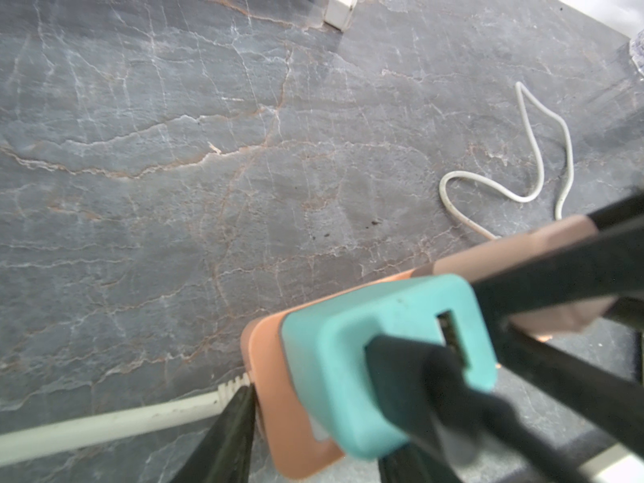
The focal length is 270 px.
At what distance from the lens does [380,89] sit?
0.172 m

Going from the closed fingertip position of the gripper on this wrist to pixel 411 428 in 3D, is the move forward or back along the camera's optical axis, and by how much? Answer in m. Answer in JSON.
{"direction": "back", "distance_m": 0.048}

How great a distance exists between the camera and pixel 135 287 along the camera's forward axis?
0.331 feet

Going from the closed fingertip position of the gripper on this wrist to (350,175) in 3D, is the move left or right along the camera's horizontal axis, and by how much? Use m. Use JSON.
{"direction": "right", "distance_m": 0.019}

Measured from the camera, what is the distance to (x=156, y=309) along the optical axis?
0.102 meters

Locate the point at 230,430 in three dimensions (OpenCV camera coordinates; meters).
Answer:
(-0.024, 0.047, 0.070)

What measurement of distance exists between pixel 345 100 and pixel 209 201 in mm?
97

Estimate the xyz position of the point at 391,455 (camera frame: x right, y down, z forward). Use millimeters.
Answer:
(19, 54, 73)

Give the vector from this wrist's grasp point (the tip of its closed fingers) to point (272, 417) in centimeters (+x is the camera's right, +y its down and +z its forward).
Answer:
(-1.2, 0.0, -1.1)

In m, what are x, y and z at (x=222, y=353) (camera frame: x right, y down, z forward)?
(-0.040, 0.042, 0.106)

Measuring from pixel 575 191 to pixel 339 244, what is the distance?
0.210 m

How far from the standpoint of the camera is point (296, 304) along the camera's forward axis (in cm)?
12.1

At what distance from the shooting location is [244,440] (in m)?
0.078

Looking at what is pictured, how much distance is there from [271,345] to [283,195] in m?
0.069

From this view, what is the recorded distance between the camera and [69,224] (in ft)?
0.323

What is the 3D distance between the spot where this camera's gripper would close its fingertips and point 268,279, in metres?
0.047

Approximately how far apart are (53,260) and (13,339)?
26mm

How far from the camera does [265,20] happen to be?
0.153 meters

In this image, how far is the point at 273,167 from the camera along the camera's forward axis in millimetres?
133

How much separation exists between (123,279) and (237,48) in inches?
4.79

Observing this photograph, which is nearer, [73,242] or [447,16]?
[73,242]

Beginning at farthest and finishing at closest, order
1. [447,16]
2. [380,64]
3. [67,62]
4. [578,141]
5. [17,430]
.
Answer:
1. [578,141]
2. [447,16]
3. [380,64]
4. [67,62]
5. [17,430]

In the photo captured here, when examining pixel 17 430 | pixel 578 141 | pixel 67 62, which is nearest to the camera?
pixel 17 430

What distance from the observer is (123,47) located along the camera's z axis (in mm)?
121

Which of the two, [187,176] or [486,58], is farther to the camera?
[486,58]

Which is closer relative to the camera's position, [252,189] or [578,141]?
[252,189]
